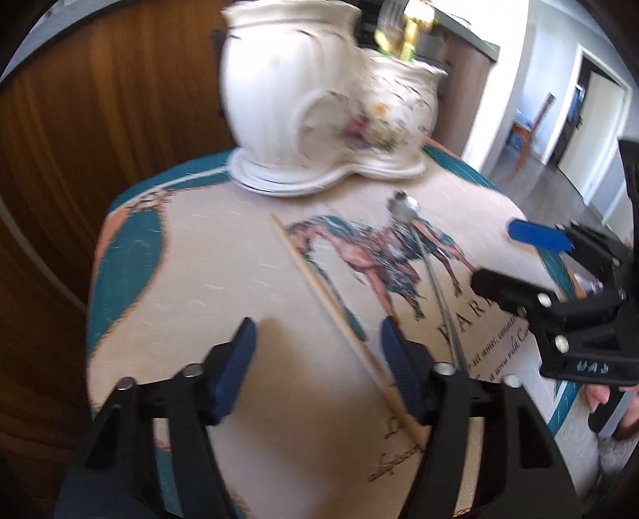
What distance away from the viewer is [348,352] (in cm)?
12.3

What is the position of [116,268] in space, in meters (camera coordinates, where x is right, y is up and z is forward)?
(-0.150, -0.005, 0.139)

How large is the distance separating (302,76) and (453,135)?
38.77 inches

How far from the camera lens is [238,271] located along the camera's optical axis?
150 mm

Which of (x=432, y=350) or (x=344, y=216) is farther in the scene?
(x=344, y=216)

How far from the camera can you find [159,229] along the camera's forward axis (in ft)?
0.54

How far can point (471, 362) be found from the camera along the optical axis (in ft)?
0.39

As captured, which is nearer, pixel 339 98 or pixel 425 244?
pixel 339 98

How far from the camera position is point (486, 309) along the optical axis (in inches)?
5.54

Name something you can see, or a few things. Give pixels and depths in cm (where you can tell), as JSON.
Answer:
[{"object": "metal spoon", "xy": [437, 287], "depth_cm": 15.1}, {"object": "doorway", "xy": [590, 119]}]

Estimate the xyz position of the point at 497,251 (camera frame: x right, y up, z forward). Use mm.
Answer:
(160, 9, 175)

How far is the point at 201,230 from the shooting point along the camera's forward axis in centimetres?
16.7

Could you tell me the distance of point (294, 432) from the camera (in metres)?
0.10

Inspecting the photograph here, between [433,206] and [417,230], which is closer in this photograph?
[417,230]

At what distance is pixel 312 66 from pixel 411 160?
129mm

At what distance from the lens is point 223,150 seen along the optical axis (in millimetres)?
380

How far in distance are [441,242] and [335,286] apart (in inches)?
3.81

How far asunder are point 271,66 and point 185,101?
28.4 cm
